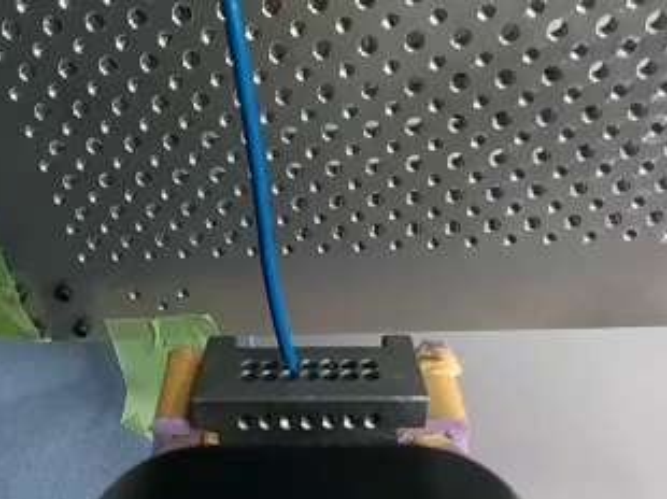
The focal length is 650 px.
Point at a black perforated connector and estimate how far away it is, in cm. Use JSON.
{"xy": [351, 411], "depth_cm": 10.9}
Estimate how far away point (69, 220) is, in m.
0.358
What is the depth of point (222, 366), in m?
0.116
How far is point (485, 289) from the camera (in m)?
0.366
